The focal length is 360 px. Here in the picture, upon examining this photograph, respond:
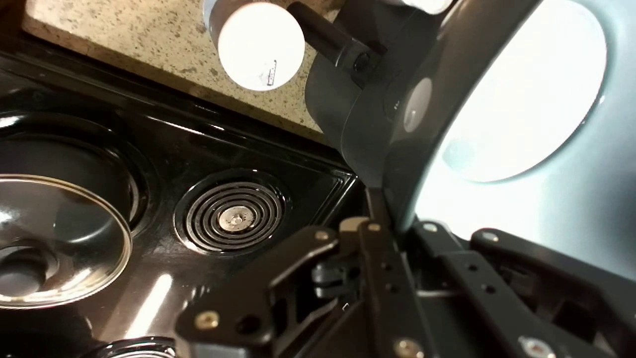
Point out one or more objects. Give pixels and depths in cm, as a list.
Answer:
- airfryer [365,119]: 39.9 cm
- stove [164,209]: 53.7 cm

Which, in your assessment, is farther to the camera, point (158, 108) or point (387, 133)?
point (158, 108)

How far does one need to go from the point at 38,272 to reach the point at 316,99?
14.56 inches

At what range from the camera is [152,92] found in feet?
1.49

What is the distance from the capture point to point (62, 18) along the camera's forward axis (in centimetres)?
40.6

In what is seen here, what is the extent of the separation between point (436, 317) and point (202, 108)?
46.8 centimetres

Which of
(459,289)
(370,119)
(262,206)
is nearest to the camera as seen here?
(459,289)

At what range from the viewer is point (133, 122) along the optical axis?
0.45 m

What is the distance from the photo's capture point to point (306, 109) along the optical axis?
554 mm

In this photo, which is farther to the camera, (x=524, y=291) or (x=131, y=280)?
(x=131, y=280)

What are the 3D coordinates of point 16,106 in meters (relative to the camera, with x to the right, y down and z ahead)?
(-0.329, -0.080, 0.394)

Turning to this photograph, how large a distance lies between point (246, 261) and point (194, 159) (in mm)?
240

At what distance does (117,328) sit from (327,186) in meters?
0.47

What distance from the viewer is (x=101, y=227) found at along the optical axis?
0.49 metres

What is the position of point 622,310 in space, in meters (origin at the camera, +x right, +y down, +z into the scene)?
(0.074, 0.032, 0.090)

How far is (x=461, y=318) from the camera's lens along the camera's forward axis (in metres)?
0.09

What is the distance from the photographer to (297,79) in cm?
54.9

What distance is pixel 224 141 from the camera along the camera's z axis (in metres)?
0.51
